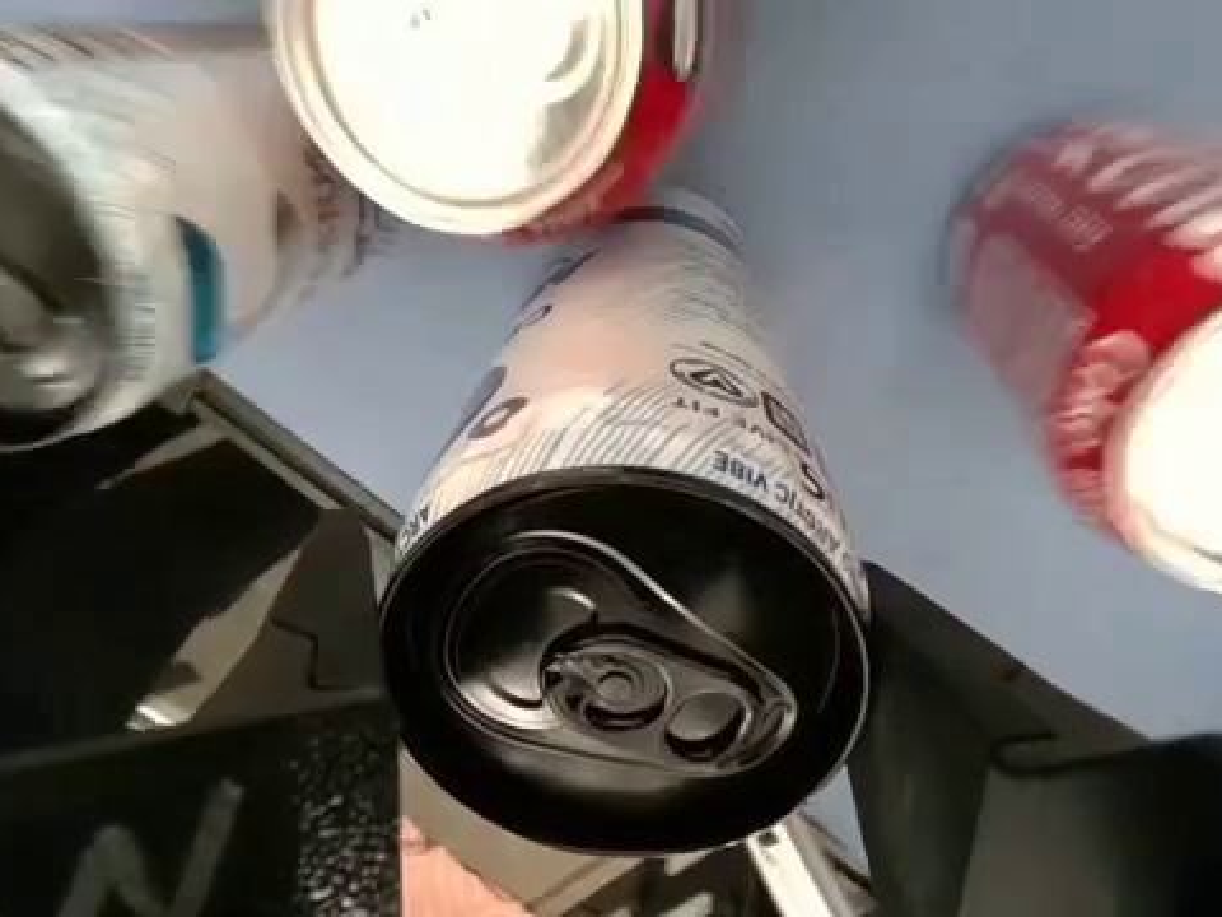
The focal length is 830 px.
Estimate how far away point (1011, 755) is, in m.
0.07
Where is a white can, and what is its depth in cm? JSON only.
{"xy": [133, 118], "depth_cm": 11.3}
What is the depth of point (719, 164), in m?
0.23
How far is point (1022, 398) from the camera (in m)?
0.15
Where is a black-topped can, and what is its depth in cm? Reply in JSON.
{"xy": [625, 599], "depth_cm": 9.1}
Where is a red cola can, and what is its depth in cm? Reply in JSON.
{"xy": [495, 110], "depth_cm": 11.7}
